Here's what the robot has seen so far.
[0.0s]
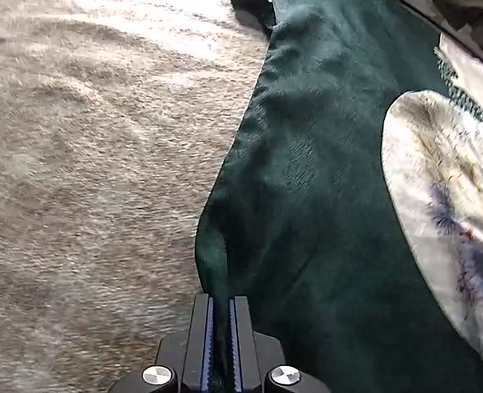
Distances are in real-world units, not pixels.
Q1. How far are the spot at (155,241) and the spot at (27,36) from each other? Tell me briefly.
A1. About 6.5 inches apart.

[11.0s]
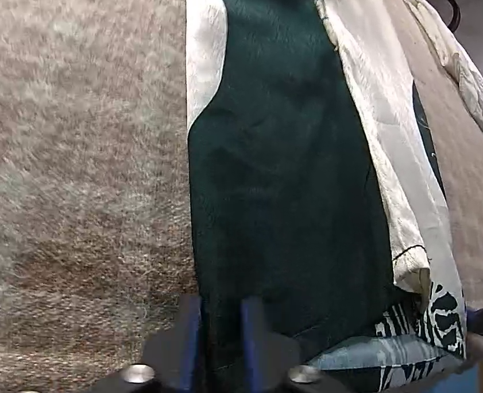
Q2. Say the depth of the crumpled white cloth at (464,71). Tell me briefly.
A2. Close to 18.6 inches.

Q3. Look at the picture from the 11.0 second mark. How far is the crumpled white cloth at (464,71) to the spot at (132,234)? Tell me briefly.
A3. ~22.9 inches

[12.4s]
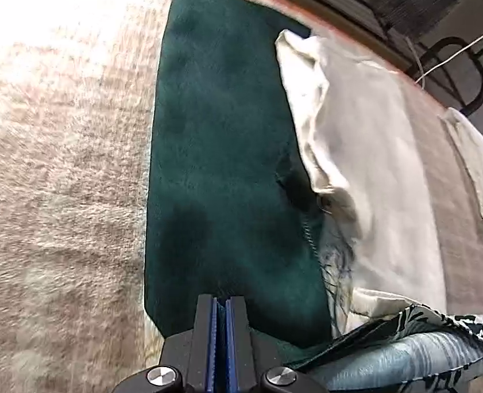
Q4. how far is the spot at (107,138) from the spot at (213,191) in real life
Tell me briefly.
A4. About 2.8 inches.

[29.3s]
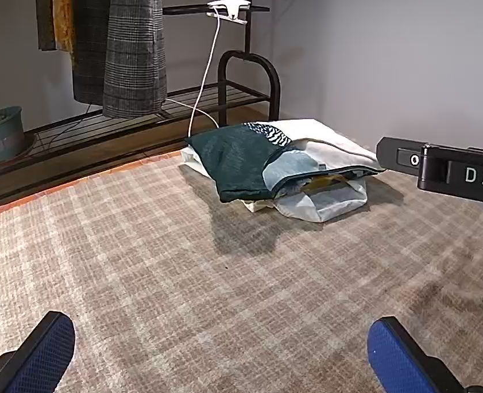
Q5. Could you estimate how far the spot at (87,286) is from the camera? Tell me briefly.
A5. I'd estimate 13.8 inches.

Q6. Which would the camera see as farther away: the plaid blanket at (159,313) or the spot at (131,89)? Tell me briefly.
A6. The spot at (131,89) lies farther out.

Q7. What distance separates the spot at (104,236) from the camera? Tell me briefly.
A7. About 16.5 inches.

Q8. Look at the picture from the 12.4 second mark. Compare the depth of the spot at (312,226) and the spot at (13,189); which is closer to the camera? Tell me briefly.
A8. It looks like the spot at (13,189) is nearer.

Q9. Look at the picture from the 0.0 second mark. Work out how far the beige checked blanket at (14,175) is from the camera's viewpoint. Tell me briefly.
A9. Approximately 5.0 inches.

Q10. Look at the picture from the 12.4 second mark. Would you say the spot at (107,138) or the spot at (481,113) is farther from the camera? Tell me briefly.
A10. I think the spot at (481,113).

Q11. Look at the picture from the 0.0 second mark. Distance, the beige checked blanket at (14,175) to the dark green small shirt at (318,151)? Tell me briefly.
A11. Looks like 6.1 inches.

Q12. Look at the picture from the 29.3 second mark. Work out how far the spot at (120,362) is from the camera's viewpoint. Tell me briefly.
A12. Around 11.0 inches.

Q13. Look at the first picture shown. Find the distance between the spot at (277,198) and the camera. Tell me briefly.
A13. About 6.3 inches from the camera.

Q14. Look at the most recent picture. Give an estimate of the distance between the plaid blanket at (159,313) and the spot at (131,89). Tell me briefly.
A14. Just about 21.7 inches.

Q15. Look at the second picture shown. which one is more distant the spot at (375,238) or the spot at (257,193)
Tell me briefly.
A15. The spot at (375,238), I'd say.

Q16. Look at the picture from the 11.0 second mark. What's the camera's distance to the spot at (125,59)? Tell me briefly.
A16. About 6.0 inches.

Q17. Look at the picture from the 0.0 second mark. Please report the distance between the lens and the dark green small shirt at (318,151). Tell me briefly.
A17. 7.6 inches, roughly.

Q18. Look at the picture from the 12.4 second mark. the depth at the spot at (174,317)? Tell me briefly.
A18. Approximately 6.1 inches.

